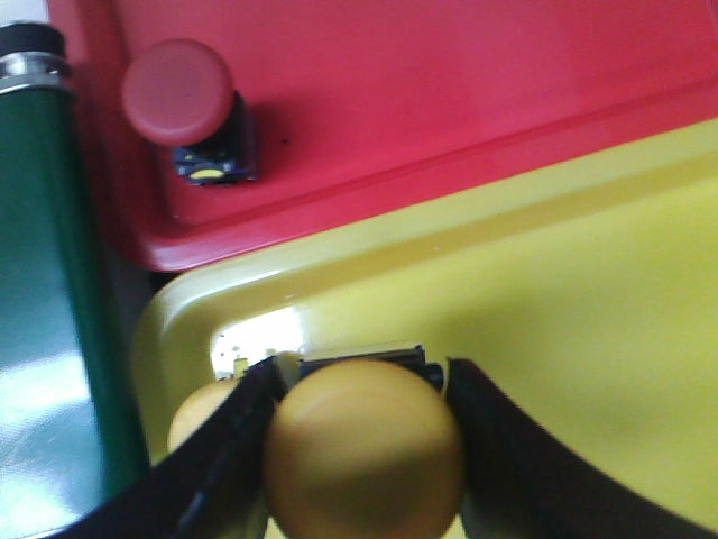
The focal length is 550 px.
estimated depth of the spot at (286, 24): 0.286 meters
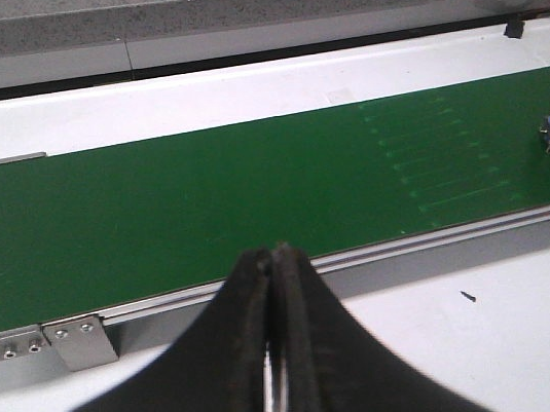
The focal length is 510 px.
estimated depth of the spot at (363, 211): 0.382 meters
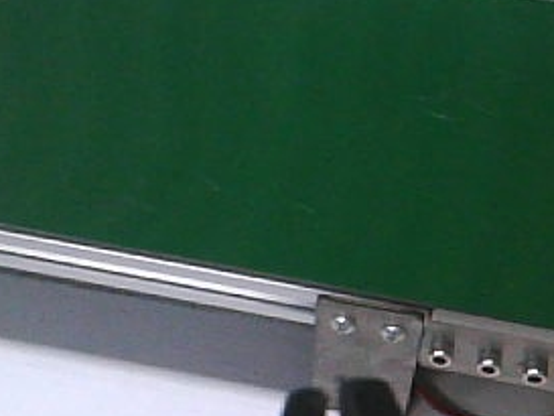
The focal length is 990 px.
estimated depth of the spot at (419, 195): 0.326 meters
